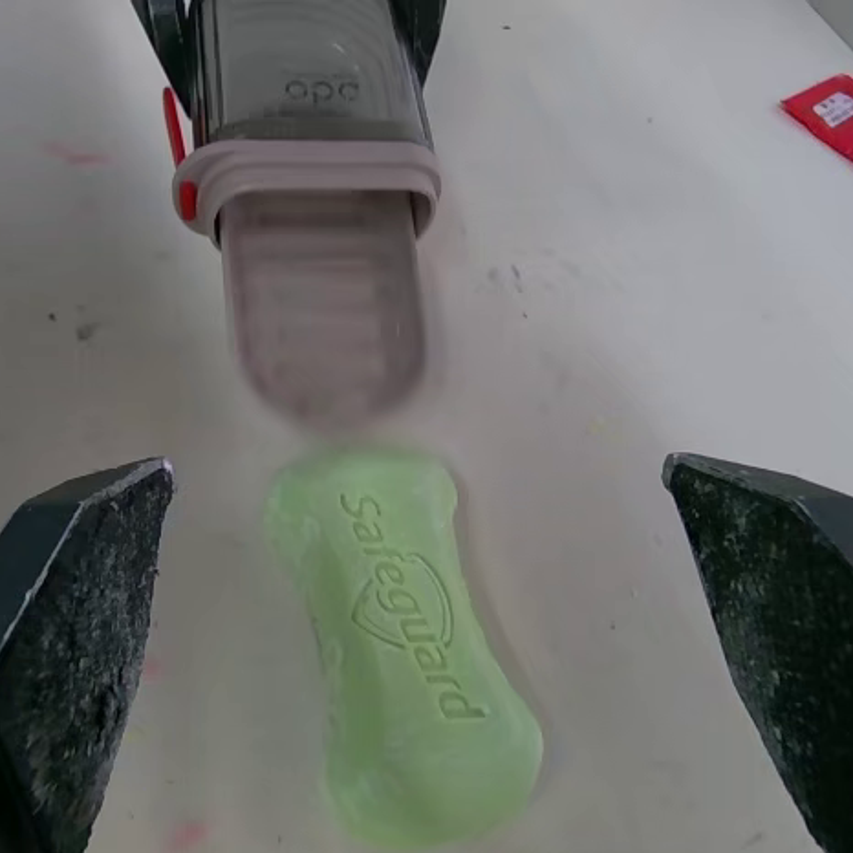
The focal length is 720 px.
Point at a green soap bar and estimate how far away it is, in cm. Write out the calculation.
Pixel: (398, 639)
Edge pixels: (364, 453), (452, 840)
Apparent size = sqrt((452 - 364)^2 + (840 - 453)^2) = 397 px
True size ≈ 8.8 cm
Depth = focal length * true size / apparent size = 720 * 8.8 / 397 = 16.0 cm
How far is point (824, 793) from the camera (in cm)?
7.0
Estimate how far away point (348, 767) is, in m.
0.145
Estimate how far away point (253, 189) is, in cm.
15.8
